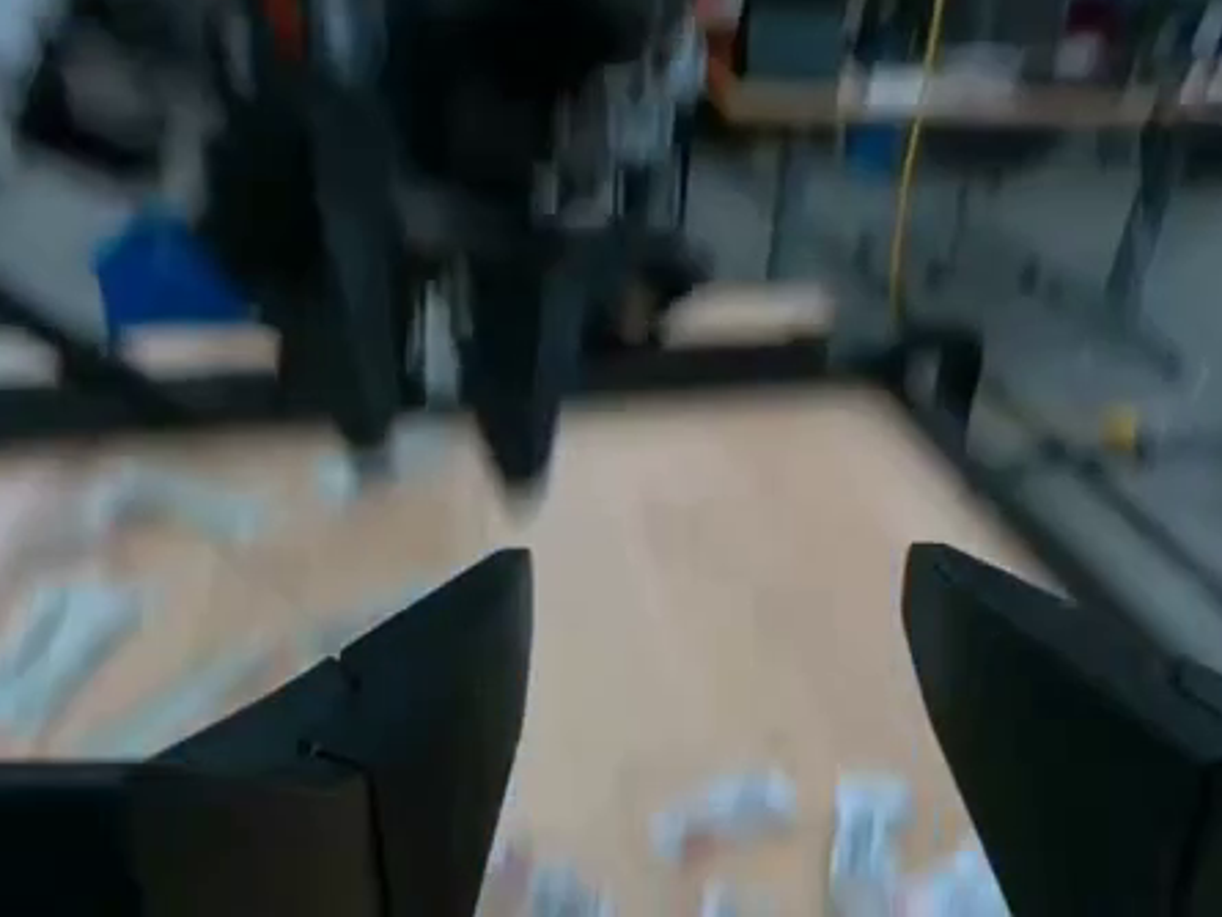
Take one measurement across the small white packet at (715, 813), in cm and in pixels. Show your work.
True span ≈ 6.0 cm
Edges: (652, 834), (791, 790)
Span in the image = sqrt((791 - 652)^2 + (834 - 790)^2) = 146 px
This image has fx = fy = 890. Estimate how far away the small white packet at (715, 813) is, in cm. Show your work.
Distance = focal length * true span / span in the image = 890 * 6.0 / 146 = 36.6 cm
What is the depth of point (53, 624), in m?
0.43
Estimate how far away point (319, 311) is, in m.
0.20
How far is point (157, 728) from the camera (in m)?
0.38
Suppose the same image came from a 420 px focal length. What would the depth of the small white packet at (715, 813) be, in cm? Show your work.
Distance = focal length * true span / span in the image = 420 * 6.0 / 146 = 17.3 cm
